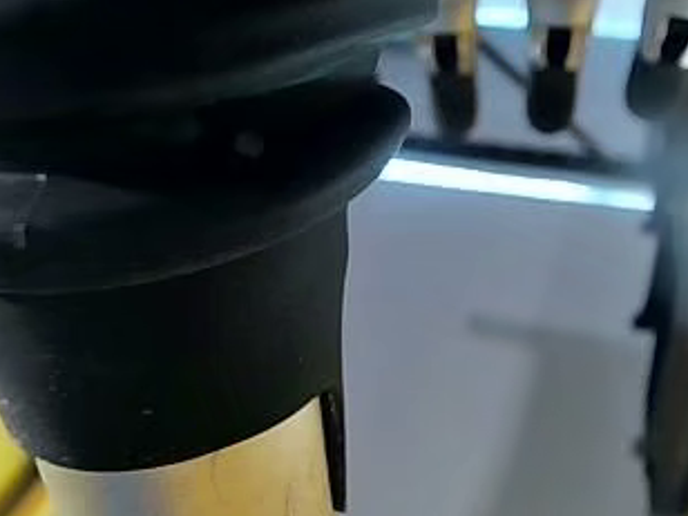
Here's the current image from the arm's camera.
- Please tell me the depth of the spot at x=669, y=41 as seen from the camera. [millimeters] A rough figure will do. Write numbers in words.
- one hundred thirty-nine millimetres
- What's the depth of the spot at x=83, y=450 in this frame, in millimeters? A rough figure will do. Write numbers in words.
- eighty-two millimetres
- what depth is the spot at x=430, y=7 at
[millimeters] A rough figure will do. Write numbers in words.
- sixty-six millimetres
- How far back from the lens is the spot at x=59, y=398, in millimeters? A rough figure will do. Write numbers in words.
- seventy-eight millimetres
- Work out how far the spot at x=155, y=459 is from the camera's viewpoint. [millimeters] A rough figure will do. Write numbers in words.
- eighty-two millimetres
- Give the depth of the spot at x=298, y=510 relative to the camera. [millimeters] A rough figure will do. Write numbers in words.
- ninety-four millimetres
